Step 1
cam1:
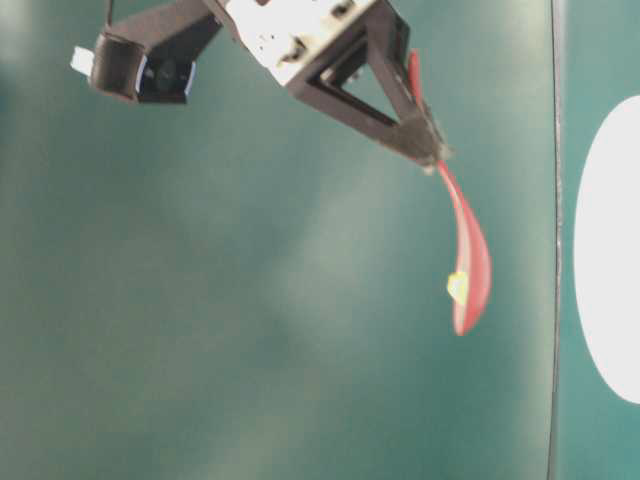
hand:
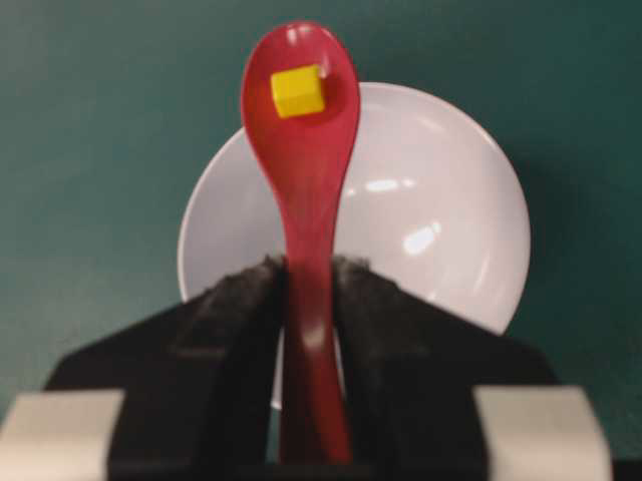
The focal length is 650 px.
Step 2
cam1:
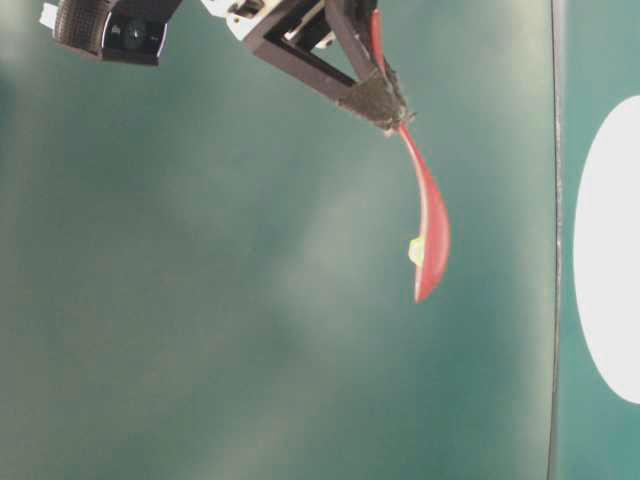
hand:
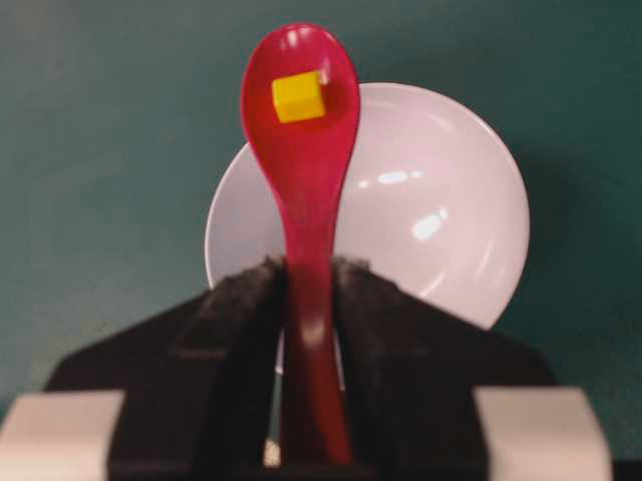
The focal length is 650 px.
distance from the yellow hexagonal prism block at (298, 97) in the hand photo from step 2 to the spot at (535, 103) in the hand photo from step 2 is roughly 9.6 inches
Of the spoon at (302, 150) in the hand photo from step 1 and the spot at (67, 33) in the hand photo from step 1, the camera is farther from the spot at (67, 33) in the hand photo from step 1.
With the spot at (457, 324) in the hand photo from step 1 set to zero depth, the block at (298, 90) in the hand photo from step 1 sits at 2.8 inches.
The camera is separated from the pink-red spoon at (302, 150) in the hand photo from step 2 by 6.9 inches.
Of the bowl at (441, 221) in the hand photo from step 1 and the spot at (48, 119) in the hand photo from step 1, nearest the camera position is the bowl at (441, 221) in the hand photo from step 1.
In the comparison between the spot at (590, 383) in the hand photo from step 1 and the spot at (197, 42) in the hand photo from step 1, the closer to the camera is the spot at (590, 383) in the hand photo from step 1.
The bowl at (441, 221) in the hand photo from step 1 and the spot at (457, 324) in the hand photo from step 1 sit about 8.9 inches from each other.
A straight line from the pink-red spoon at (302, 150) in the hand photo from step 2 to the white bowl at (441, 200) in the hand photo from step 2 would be 7.4 inches long.
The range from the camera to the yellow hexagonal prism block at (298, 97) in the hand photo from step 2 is 6.8 inches.
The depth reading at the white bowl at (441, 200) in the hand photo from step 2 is 13.8 inches.
